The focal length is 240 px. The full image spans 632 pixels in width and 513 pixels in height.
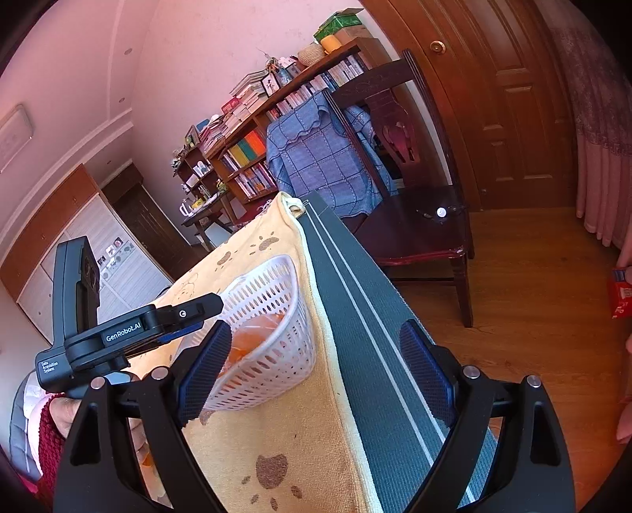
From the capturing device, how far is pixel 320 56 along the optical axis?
818mm

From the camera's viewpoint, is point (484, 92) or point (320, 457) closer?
point (320, 457)

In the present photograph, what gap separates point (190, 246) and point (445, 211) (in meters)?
5.445

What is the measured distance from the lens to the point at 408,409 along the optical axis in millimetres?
151

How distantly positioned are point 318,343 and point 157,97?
316.4 cm

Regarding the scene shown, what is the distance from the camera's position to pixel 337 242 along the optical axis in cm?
37.8

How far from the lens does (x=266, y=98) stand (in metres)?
1.156

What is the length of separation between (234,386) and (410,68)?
3.088 ft

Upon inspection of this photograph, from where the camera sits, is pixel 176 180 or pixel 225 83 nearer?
pixel 225 83

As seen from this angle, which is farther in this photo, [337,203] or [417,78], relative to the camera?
[337,203]

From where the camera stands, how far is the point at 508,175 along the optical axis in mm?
909

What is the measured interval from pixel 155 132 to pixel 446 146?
11.414 feet

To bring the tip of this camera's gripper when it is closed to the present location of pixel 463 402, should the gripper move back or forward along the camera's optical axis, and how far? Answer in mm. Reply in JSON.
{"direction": "back", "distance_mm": 72}

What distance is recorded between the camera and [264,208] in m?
1.587

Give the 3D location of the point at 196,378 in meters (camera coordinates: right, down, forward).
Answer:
(-0.044, 0.045, 0.075)

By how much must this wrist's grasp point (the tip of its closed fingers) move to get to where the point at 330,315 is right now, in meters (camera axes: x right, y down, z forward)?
(0.019, 0.028, 0.143)

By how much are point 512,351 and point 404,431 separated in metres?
0.809

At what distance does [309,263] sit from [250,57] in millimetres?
1601

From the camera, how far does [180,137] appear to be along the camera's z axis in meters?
2.269

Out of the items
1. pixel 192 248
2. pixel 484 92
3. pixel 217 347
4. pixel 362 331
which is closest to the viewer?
pixel 217 347

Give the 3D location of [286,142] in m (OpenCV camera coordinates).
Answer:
(-0.132, -0.575, 1.107)

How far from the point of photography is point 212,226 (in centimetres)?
304.7

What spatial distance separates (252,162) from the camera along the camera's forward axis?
65.07 inches

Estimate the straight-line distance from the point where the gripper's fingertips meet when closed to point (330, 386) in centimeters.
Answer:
9.1

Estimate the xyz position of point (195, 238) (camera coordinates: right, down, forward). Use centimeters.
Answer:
(-243.5, -41.0, 461.7)

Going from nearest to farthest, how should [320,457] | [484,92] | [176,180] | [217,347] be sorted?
1. [217,347]
2. [320,457]
3. [484,92]
4. [176,180]

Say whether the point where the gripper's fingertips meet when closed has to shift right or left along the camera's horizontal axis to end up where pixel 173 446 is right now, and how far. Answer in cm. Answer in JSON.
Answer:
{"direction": "left", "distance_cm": 3.7}
